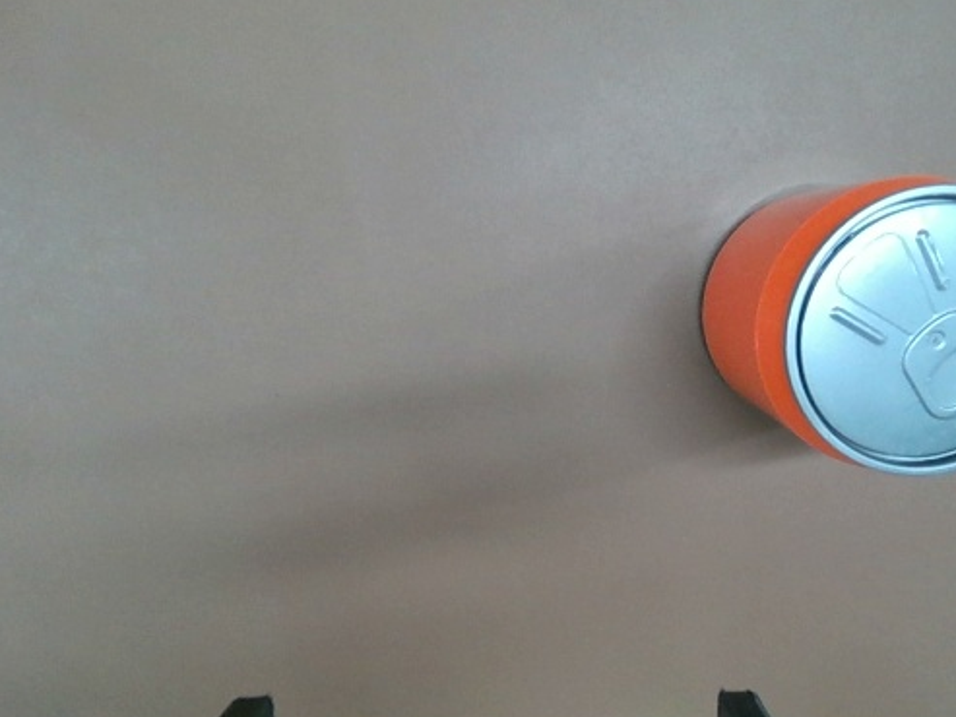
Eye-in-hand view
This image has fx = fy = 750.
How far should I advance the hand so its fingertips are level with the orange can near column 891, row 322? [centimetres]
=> about 26.3 centimetres
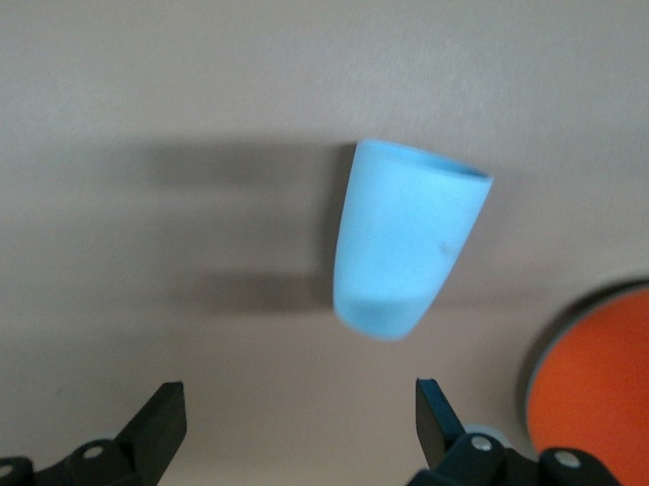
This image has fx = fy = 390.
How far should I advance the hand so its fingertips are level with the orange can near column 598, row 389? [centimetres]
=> about 5.5 centimetres
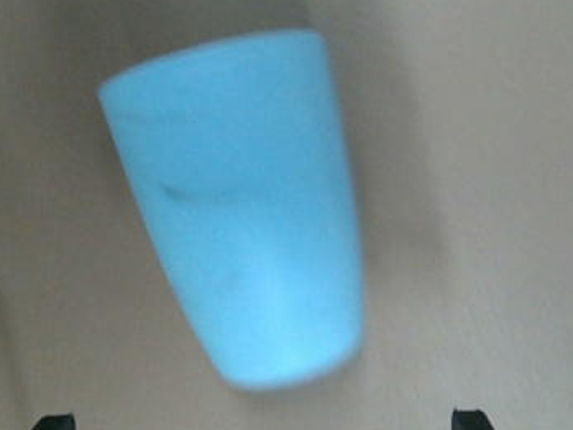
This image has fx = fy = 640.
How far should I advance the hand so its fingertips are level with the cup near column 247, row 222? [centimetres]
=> about 2.1 centimetres
